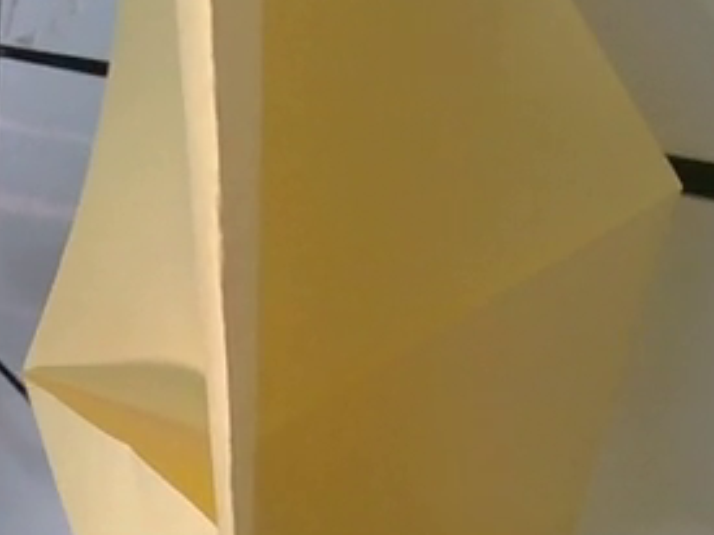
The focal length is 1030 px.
- Pixel column 24, row 333 further away than pixel column 707, row 505? Write 1 for yes and 0 for no.
- 1
- what is distance of pixel column 512, row 383 to the camera
Round it. Don't use digits.
- Eleven centimetres
- Farther one, pixel column 315, row 24 or pixel column 120, row 372?
- Pixel column 120, row 372
- distance from camera to pixel column 157, row 128? Round it. Don't use digits.
- Fourteen centimetres
